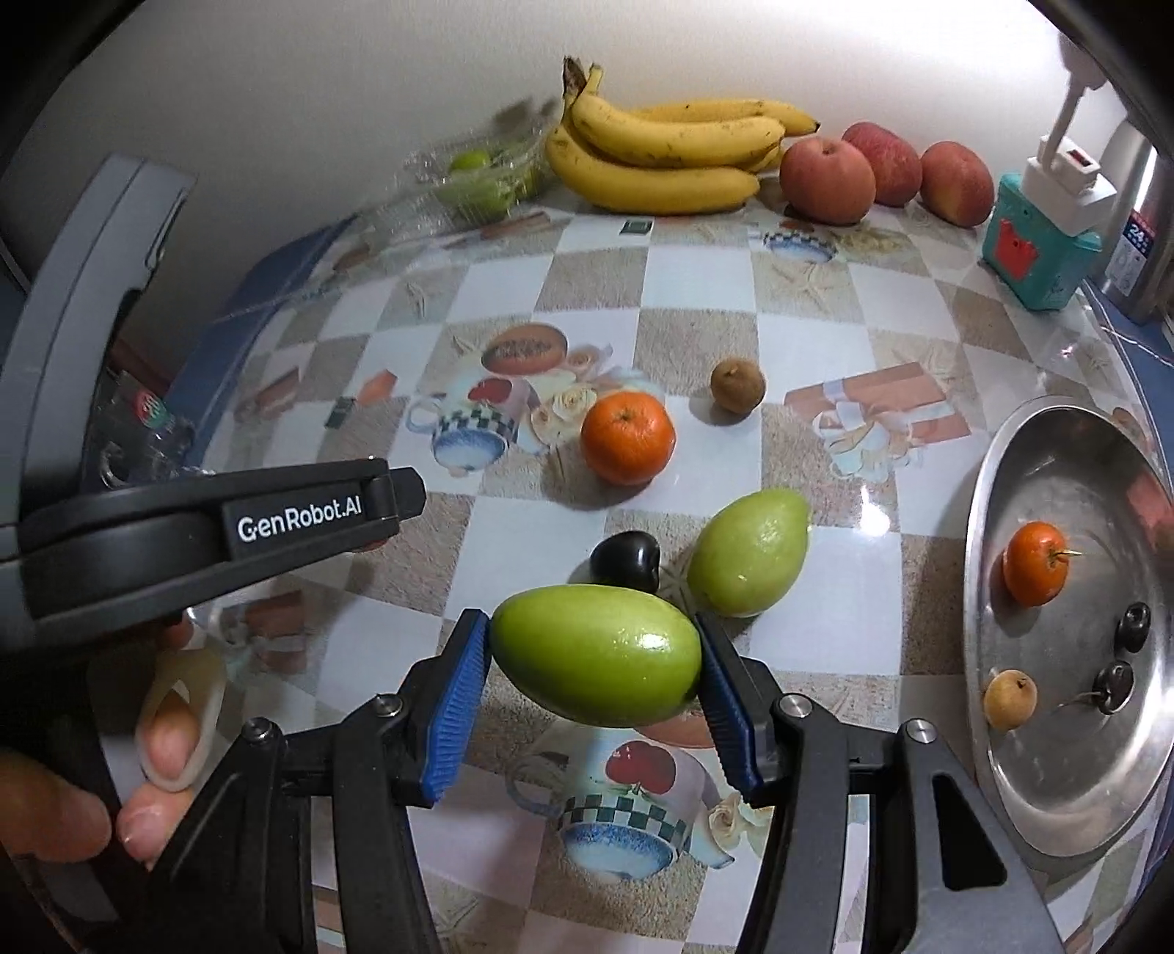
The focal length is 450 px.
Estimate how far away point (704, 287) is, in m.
0.237
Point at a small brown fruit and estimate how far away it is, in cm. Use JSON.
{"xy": [736, 384], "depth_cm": 18.5}
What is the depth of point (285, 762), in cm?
6.0
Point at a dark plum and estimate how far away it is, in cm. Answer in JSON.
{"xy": [626, 562], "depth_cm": 16.5}
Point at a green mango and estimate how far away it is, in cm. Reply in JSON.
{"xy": [595, 655], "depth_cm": 9.8}
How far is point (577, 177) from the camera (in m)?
0.276
